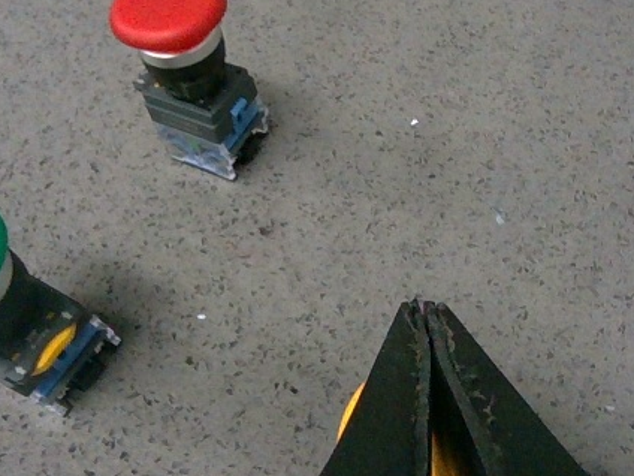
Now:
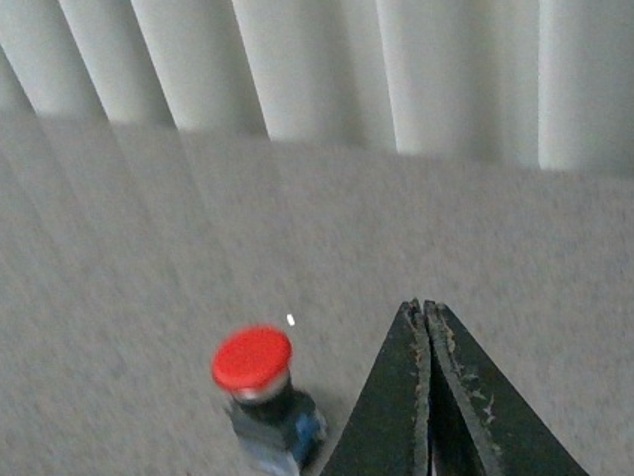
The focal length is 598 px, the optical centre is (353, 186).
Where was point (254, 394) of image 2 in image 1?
[172, 55]
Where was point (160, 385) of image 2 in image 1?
[54, 64]
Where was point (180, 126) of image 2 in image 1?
out of view
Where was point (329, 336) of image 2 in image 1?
[275, 19]
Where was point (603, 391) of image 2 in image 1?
[607, 102]
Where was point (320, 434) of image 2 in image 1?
[261, 126]
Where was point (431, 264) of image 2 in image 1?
out of view
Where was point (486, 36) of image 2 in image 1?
out of view
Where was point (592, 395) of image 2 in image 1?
[594, 106]
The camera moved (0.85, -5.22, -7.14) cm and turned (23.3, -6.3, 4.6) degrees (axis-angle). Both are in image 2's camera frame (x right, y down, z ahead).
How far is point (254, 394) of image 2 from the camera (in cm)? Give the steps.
Same point in image 1: (172, 55)
Lens distortion: small
Without the rotation = (172, 55) rotated by (-23.3, 6.3, -4.6) degrees = (243, 314)
Disparity in y = 314 - 394 = -80 px
Pixels from centre = 314 - 186 = 128 px
Depth = (focal length * move down - pixels from centre * move ahead) / disparity = (598 * (-5.22) - 128 * (-7.14)) / (-80) = (-3121.56 - (-913.92)) / (-80) = -2207.64 / (-80) = 27.6 cm
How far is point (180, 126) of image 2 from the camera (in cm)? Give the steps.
Same point in image 1: out of view, so can't triangulate
Depth by eye ≈ 70.8 cm
